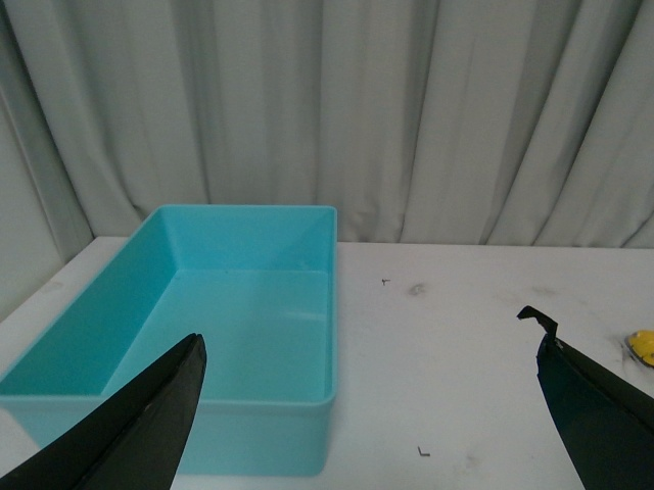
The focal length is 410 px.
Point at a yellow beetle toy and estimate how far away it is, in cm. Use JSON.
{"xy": [643, 348], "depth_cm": 43.7}
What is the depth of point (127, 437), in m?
0.068
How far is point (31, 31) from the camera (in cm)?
46.0
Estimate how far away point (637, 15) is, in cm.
46.7
